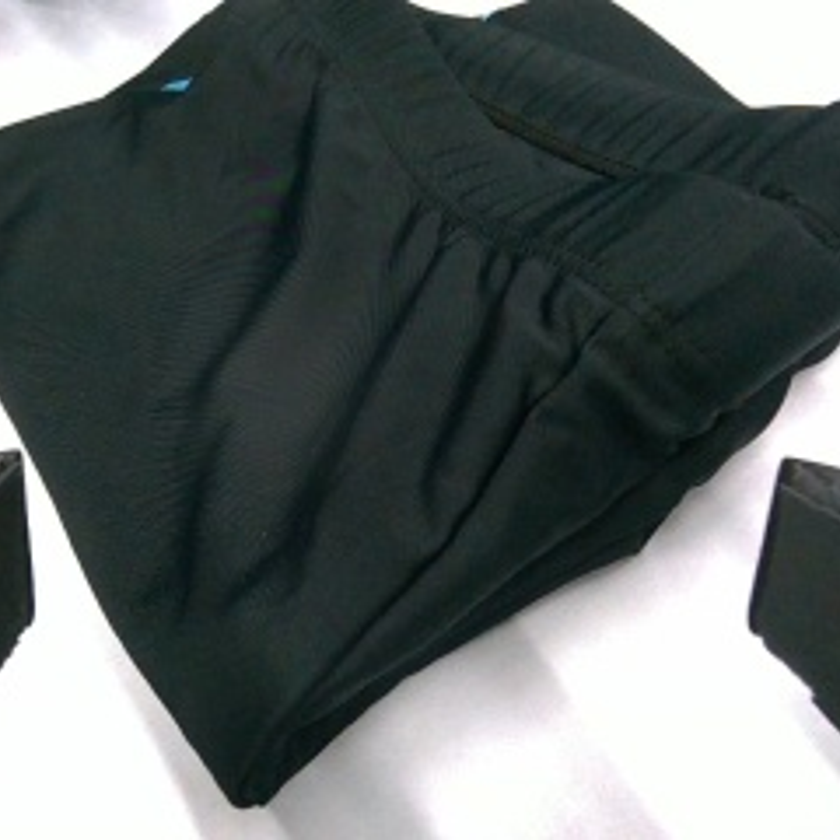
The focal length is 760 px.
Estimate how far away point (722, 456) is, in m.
0.14
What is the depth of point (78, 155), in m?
0.21
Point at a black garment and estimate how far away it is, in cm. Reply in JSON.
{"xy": [379, 344], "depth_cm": 15.0}
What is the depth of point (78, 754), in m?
0.13
